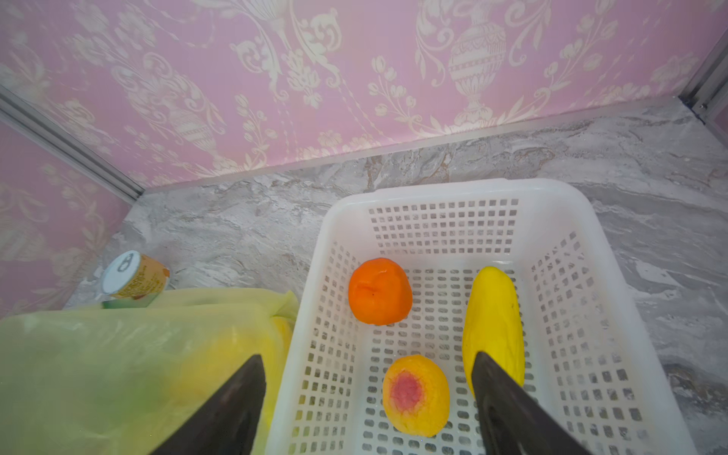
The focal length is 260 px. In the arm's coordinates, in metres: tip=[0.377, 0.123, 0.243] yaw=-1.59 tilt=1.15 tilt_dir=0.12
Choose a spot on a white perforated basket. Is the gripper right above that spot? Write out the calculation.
White perforated basket: pixel (432, 189)
Going straight down, the gripper lands at: (418, 404)
Offset right in the picture ~ 0.046 m
Offset up in the picture ~ 0.182 m
Picture right, in the arm's axes = (cos(yaw), sin(yaw)) = (cos(-1.59), sin(-1.59)) = (-0.019, -1.000)
Picture up, in the arm's axes = (-sin(yaw), cos(yaw)) = (1.000, -0.019)
Move = offset right * picture right + offset up * picture up = 0.046 * (-0.019, -1.000) + 0.182 * (1.000, -0.019) = (0.181, -0.049) m
Goal = tip + move = (0.377, 0.123) + (0.181, -0.049) = (0.558, 0.074) m
Distance to move = sqrt(0.181**2 + (-0.049)**2) = 0.188 m
Lined up (within 0.02 m)? 0.188 >= 0.02, so no
